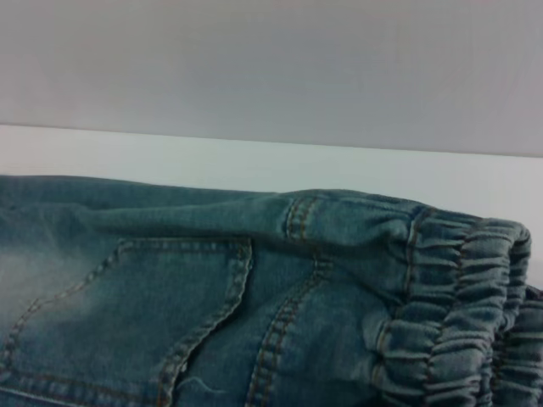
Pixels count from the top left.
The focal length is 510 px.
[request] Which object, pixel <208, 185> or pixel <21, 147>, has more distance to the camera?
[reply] pixel <21, 147>
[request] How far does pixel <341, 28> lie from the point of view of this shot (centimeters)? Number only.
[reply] 31.7
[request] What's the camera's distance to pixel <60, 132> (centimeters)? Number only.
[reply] 51.0
